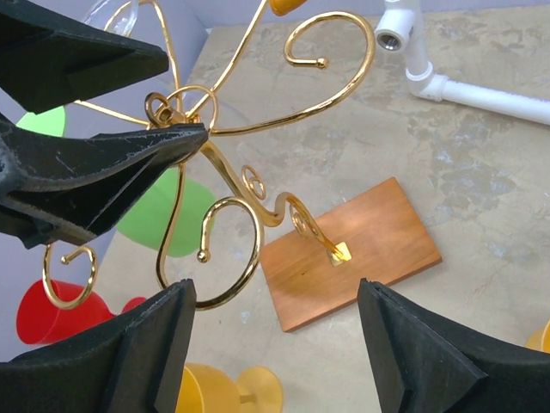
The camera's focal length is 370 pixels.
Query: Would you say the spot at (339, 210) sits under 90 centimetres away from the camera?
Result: yes
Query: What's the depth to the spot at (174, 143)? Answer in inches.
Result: 7.3 inches or so.
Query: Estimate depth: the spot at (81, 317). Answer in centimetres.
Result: It's about 48.3 centimetres away.
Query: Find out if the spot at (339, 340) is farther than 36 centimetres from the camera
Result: yes
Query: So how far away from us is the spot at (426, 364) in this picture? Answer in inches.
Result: The spot at (426, 364) sits about 3.6 inches away.
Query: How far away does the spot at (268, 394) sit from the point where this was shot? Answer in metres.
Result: Somewhere near 0.466 metres.
